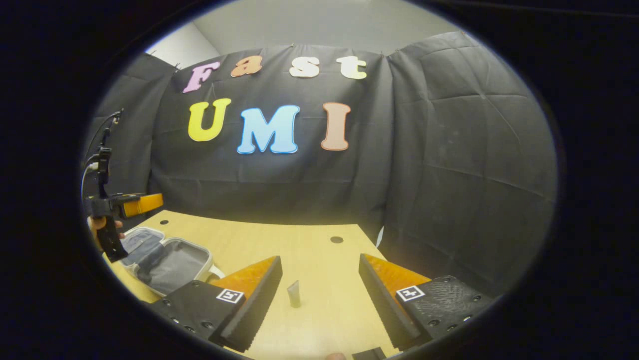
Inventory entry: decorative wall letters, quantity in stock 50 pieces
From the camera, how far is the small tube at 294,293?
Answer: 0.240 m or so.
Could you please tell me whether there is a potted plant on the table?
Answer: No, there isn't.
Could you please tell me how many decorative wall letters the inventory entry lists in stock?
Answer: 50 pieces
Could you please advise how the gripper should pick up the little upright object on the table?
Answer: Gently, by its sides
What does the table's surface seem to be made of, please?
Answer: It seems to be made of light-coloured wood or a wood-look laminate.
